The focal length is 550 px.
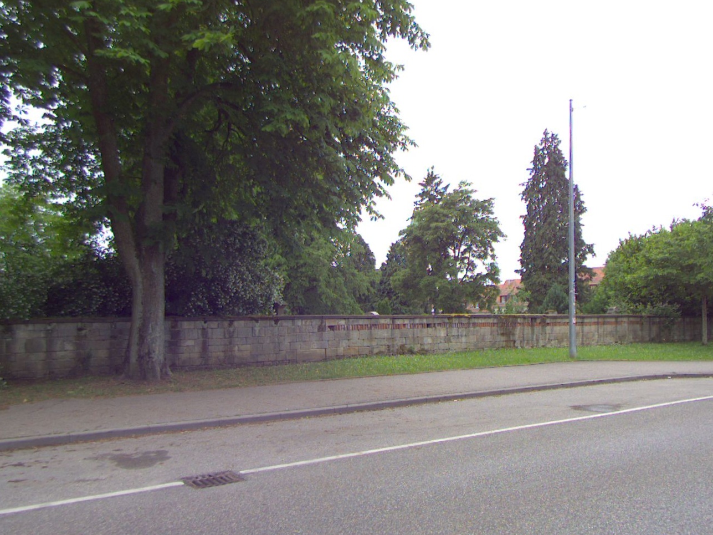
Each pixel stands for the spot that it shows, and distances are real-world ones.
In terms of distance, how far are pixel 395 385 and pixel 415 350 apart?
24.2ft

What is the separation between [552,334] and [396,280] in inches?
1452

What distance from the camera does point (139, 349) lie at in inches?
452

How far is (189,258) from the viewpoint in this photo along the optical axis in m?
13.4

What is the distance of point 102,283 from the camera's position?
541 inches

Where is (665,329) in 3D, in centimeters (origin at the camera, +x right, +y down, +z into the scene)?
(1546, 299, 2753)

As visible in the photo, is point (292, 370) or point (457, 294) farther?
point (457, 294)

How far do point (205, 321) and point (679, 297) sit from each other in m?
25.7

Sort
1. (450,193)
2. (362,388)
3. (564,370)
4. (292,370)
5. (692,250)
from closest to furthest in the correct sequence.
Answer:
(362,388) < (292,370) < (564,370) < (692,250) < (450,193)

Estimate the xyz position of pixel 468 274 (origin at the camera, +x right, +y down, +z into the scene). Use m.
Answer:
(12.79, 0.74, 62.57)

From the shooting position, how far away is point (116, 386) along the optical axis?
1041 centimetres

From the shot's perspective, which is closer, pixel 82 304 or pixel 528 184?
pixel 82 304

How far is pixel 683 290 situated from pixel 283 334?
78.6 feet

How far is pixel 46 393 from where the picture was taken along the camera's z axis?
9480 millimetres

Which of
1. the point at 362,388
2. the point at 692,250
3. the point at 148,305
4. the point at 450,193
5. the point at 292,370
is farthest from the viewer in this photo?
the point at 450,193

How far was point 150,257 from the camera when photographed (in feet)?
38.9

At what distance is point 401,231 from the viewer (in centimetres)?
5433

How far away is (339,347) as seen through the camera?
1644 centimetres

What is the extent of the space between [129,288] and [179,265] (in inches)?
142

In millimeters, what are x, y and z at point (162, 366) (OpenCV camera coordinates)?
(-4294, 2096, 11851)

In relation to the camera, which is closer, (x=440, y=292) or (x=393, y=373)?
(x=393, y=373)

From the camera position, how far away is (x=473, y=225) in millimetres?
53560

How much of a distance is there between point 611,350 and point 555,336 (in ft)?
11.7
